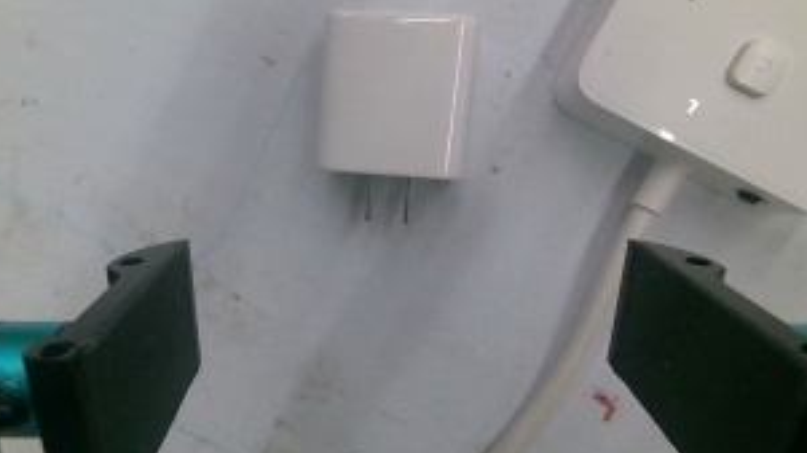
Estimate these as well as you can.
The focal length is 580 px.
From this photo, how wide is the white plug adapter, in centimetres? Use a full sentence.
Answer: The real width of the white plug adapter is roughly 4.4 centimetres.
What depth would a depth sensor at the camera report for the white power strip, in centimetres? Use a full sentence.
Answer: The depth at the white power strip is 15.5 centimetres.
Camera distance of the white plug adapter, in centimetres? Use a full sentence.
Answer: In this image, the depth of the white plug adapter is roughly 17.2 centimetres.
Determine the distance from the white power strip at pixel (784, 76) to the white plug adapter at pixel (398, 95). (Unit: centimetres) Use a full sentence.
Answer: Between the white power strip and the white plug adapter, the distance is 10.4 centimetres.
